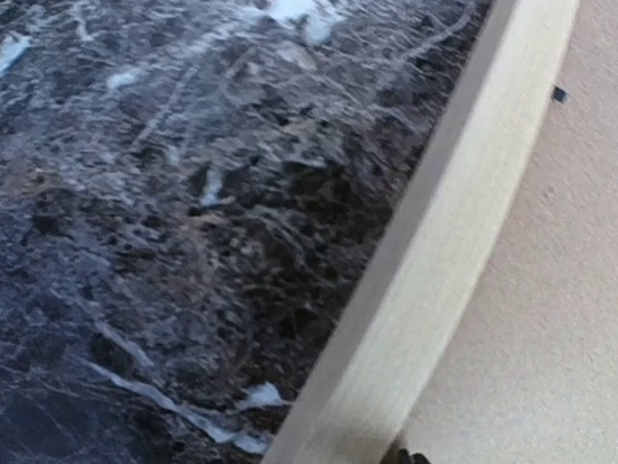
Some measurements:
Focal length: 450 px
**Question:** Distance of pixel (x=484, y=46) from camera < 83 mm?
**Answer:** No

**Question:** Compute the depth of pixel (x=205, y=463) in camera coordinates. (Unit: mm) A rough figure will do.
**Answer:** 108 mm

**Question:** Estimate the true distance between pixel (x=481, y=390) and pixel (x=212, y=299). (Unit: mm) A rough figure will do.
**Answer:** 71 mm

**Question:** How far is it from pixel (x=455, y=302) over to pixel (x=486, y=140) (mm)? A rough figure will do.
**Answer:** 38 mm

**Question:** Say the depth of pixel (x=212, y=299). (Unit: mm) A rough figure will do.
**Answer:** 111 mm

